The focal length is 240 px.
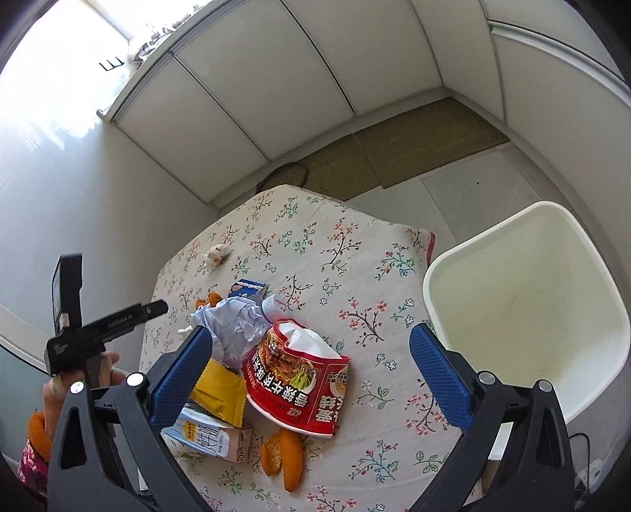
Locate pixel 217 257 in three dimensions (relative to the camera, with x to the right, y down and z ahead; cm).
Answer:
(-16.7, -0.5, 41.4)

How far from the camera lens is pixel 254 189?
3.503 feet

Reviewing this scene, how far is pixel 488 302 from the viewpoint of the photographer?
0.703 feet

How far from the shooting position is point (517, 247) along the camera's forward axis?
21.0cm

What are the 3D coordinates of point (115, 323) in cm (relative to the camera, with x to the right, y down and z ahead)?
(-18.3, 5.9, 16.7)

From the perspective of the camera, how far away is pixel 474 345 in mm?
198

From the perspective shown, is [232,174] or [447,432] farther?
[232,174]

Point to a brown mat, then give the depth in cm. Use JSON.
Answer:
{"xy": [414, 149], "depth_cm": 68.6}

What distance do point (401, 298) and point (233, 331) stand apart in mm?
177

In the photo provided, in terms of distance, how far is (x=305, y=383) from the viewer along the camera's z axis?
0.652 feet

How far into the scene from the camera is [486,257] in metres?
0.219

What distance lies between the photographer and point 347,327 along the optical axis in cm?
25.1

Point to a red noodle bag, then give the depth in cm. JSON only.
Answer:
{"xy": [299, 378], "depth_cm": 20.3}

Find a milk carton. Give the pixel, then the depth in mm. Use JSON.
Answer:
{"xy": [213, 437], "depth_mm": 211}

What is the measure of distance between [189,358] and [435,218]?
59.9cm

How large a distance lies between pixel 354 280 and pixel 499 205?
48.1 centimetres

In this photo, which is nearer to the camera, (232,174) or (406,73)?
(406,73)

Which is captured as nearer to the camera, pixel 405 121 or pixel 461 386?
pixel 461 386

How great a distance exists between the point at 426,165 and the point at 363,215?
1.550 feet

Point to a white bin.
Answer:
[524, 315]

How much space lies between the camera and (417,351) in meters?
0.101
